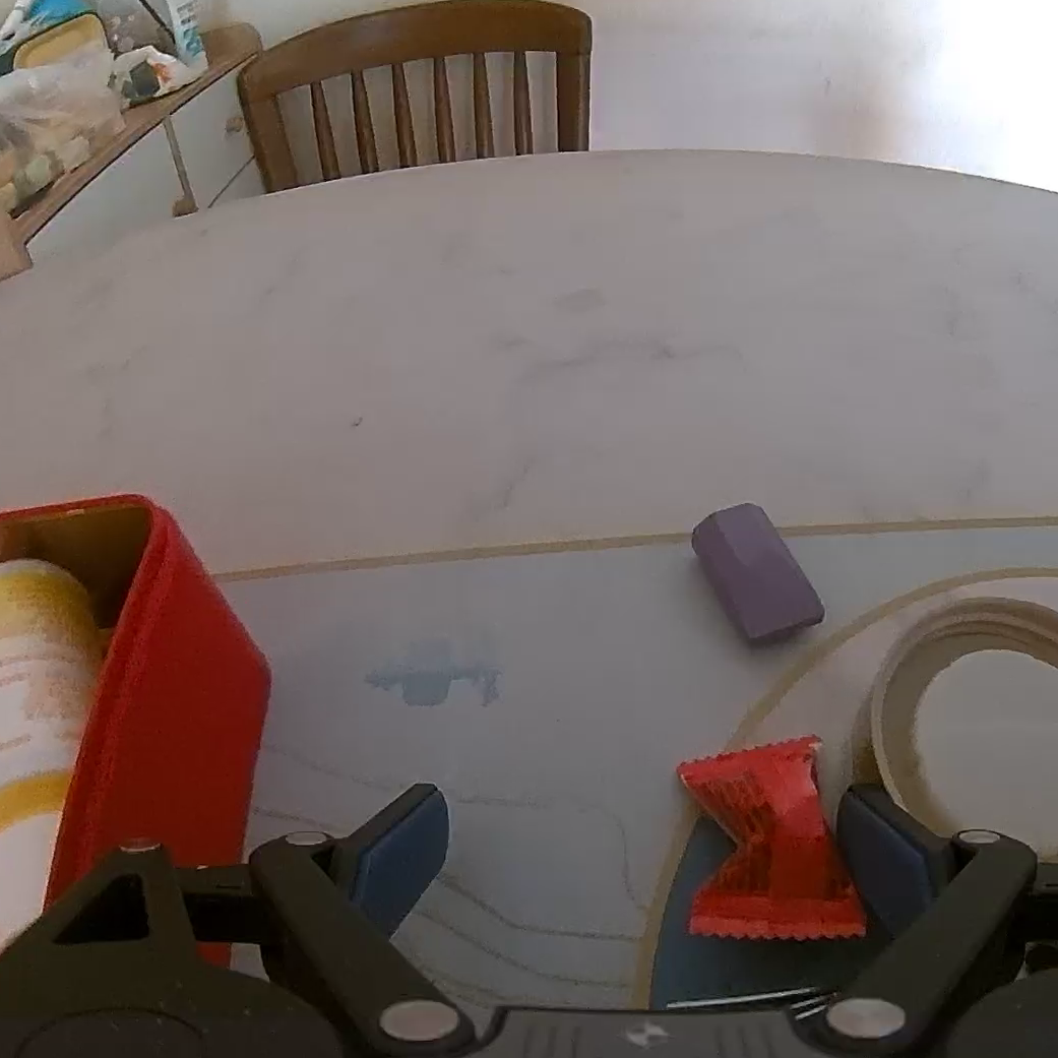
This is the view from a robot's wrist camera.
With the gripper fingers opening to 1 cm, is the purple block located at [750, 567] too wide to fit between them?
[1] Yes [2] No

1

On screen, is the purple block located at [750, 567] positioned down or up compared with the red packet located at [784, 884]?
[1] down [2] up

2

